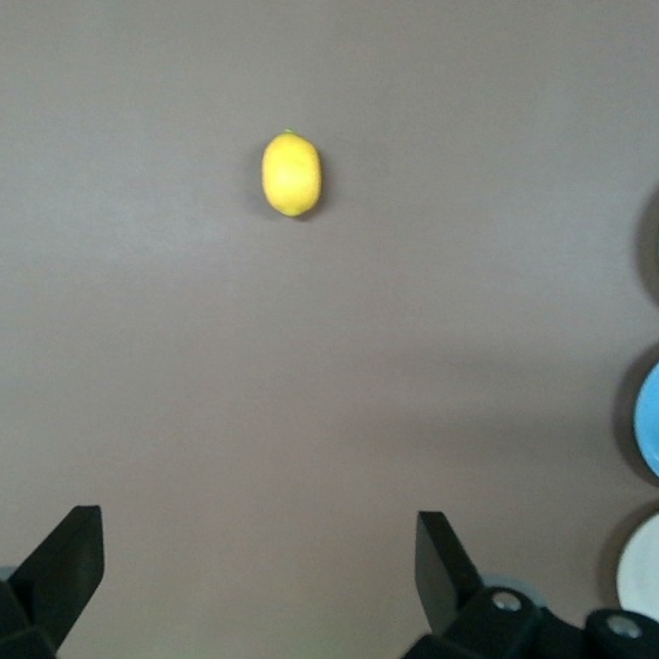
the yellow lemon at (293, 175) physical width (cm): 6.5
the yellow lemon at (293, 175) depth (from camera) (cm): 55.2
